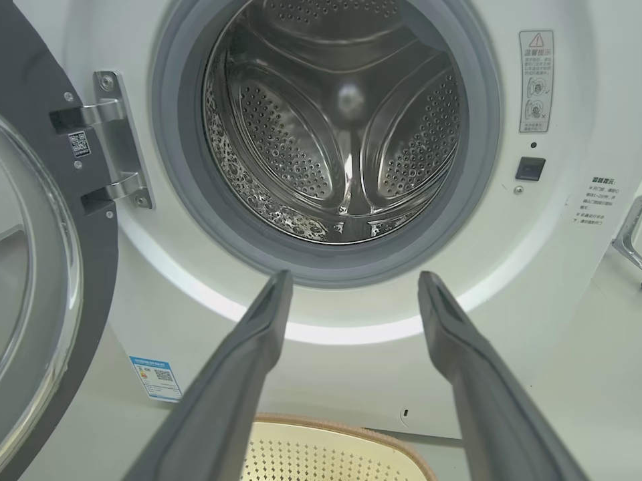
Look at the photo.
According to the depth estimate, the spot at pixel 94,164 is 31.2 cm from the camera.
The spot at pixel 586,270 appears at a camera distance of 30.8 cm.
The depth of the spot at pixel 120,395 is 61.7 cm.
